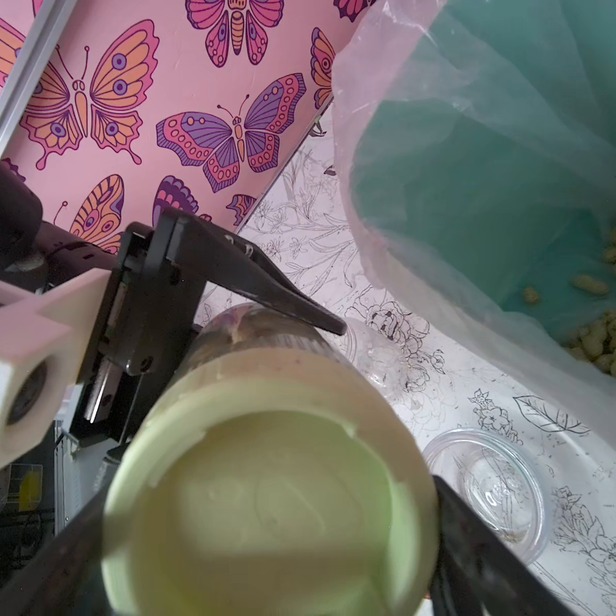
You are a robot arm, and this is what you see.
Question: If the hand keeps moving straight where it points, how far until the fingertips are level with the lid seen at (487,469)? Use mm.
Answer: about 160 mm

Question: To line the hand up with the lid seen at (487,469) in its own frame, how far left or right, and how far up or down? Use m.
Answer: right: 0.197 m, down: 0.183 m

